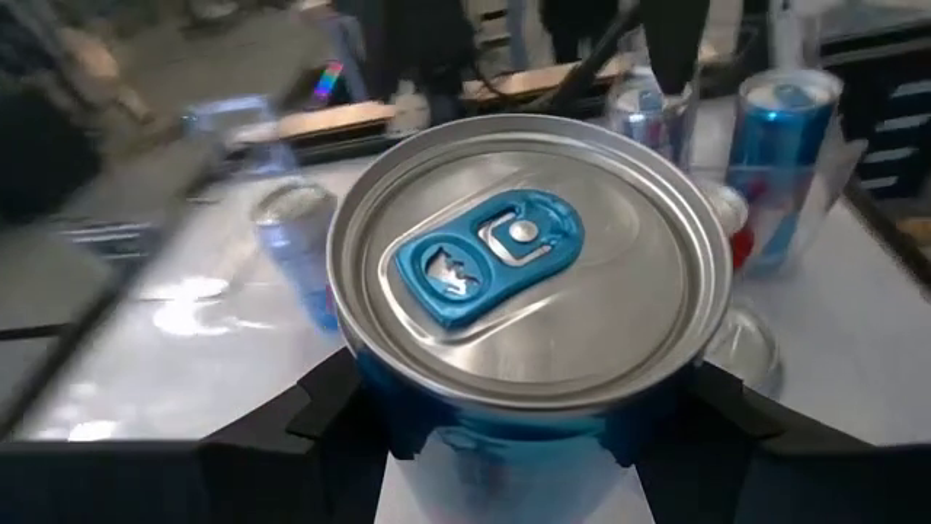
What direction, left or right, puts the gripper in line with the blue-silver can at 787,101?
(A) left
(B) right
(B) right
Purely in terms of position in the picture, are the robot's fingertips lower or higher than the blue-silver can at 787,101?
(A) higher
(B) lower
(B) lower
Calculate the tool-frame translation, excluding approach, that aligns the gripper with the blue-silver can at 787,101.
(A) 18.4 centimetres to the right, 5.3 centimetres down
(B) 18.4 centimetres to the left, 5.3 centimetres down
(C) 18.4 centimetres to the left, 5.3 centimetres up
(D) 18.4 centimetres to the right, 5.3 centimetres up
(D) 18.4 centimetres to the right, 5.3 centimetres up
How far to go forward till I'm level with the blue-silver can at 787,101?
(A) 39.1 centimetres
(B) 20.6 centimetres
(B) 20.6 centimetres
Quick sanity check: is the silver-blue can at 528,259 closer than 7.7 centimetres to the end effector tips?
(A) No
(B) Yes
(B) Yes
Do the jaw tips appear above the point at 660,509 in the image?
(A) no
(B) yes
(B) yes
